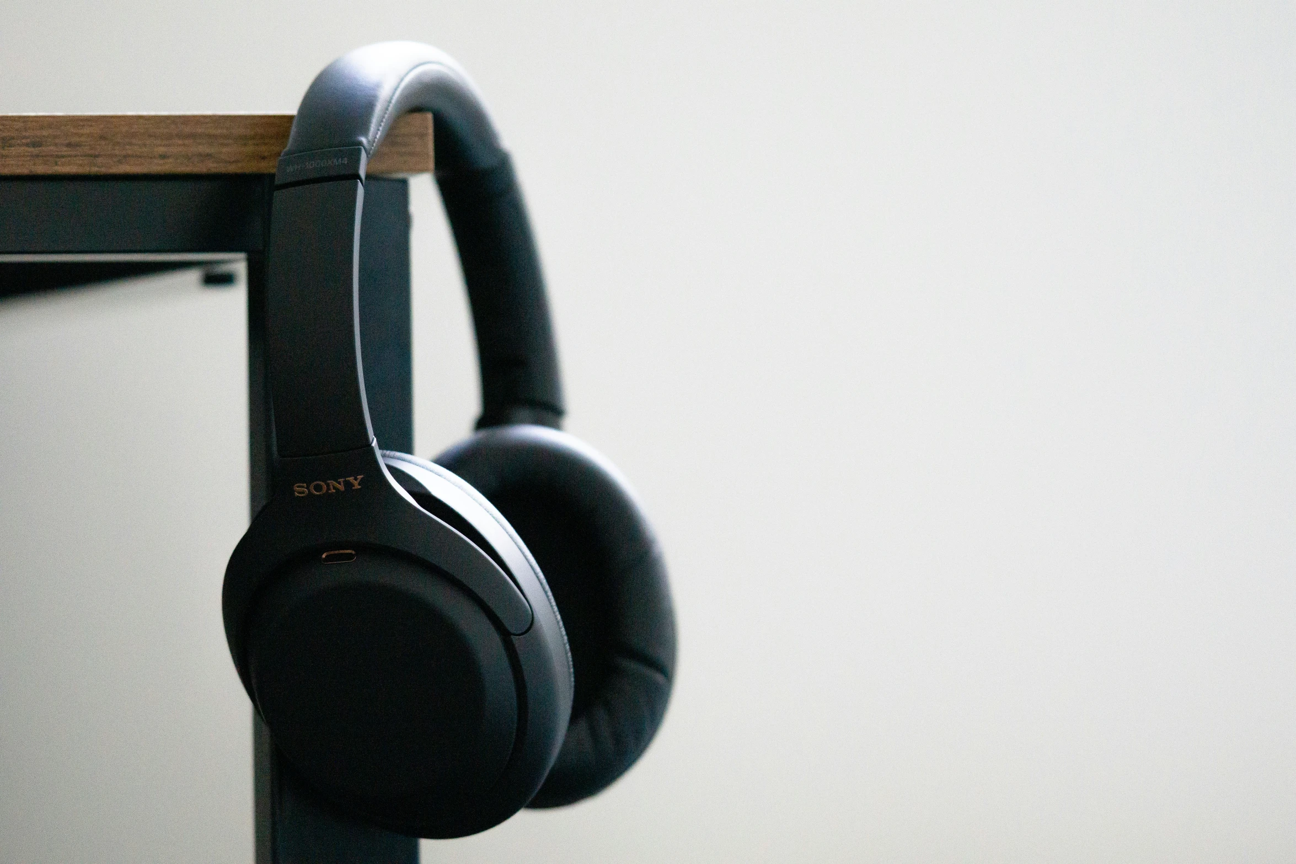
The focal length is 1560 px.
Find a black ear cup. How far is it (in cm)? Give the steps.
Position in the image: (401, 645)
Edges: (289, 466), (502, 819)
Size in pixels = √((502 − 289)² + (819 − 466)²) = 412 px
Real size ≈ 9.9 cm
Distance = focal length × real size ÷ size in pixels = 1560 × 9.9 ÷ 412 = 37.5 cm
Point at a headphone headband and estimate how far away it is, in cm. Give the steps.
Position in the image: (333, 247)
Edges: (372, 438), (391, 46)
Size in pixels = √((391 − 372)² + (438 − 46)²) = 392 px
Real size ≈ 9.8 cm
Distance = focal length × real size ÷ size in pixels = 1560 × 9.8 ÷ 392 = 39.0 cm
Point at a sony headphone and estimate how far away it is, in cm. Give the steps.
Position in the image: (443, 542)
Edges: (359, 49), (482, 827)
Size in pixels = √((482 − 359)² + (827 − 49)²) = 788 px
Real size ≈ 19.2 cm
Distance = focal length × real size ÷ size in pixels = 1560 × 19.2 ÷ 788 = 38.0 cm
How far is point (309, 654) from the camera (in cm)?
37.4
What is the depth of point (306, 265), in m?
0.368
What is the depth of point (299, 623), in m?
0.373
